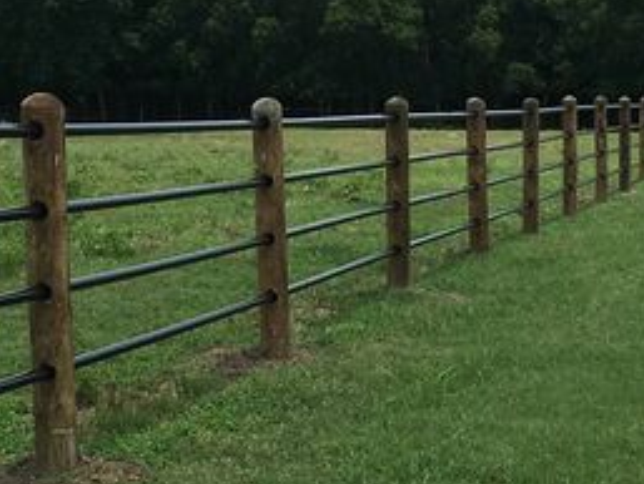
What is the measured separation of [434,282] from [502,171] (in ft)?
41.6

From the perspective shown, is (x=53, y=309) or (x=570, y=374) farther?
(x=570, y=374)

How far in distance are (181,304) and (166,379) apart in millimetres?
2200

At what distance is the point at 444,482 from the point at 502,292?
4.38 metres

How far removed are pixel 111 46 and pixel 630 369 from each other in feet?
237

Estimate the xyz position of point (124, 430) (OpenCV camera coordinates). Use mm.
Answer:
(-801, 760, 5453)

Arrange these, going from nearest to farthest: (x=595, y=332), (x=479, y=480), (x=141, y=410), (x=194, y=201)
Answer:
(x=479, y=480)
(x=141, y=410)
(x=595, y=332)
(x=194, y=201)

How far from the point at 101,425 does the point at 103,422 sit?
1.3 inches

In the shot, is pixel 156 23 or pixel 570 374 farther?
pixel 156 23

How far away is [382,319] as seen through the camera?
7.96 metres

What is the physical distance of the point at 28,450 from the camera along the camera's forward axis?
5.24 meters

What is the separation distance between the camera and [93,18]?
7668 centimetres

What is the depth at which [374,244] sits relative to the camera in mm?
11415

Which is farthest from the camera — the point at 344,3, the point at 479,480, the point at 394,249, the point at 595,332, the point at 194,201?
the point at 344,3

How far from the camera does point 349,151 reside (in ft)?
87.2

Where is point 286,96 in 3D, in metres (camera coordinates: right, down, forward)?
(-1.99, -8.27, 75.82)

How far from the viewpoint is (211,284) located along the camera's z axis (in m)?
9.39

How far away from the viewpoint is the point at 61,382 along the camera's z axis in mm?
4861

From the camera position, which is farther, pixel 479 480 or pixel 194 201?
pixel 194 201

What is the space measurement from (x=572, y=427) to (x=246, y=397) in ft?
4.78

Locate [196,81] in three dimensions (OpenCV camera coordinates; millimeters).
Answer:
(-7299, -9352, 77753)

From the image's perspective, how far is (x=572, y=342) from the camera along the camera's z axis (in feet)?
23.5

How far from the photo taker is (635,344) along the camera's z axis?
7.14m
